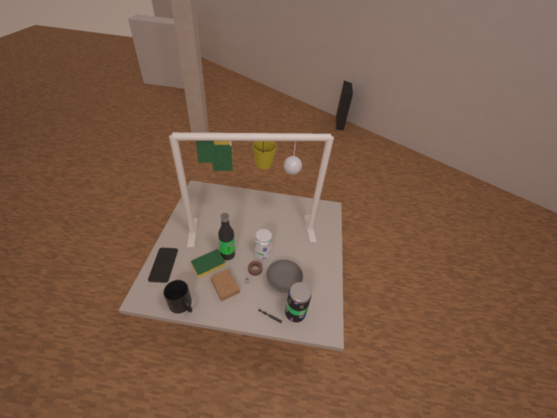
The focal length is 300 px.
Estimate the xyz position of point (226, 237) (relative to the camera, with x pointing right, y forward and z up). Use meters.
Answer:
(-0.193, 1.103, -0.107)

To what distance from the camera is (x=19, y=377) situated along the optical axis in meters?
1.396

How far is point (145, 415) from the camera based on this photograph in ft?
4.363

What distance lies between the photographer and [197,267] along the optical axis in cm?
114.1

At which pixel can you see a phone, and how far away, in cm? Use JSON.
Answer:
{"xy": [163, 265], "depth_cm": 115.5}

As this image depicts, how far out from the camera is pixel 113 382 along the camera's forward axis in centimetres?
141.2

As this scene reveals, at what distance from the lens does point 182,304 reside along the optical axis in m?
0.998

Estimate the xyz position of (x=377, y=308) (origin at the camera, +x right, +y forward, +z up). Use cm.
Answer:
(59.5, 178.0, -59.5)

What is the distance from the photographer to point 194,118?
2.742m

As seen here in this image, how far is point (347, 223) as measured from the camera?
7.389 ft

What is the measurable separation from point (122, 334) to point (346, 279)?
1325mm

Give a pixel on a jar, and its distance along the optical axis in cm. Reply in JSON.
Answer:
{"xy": [263, 244], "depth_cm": 114.5}

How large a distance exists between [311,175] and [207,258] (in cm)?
165.2

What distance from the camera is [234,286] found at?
42.93 inches

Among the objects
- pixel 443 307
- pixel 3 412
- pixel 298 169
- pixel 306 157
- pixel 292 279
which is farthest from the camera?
pixel 306 157

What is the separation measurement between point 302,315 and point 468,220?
2.009 m

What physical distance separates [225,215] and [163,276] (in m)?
0.341

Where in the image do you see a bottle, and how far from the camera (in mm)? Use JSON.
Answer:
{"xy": [226, 238], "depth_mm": 1104}

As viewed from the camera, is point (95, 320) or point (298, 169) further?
point (95, 320)

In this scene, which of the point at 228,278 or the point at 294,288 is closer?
the point at 294,288
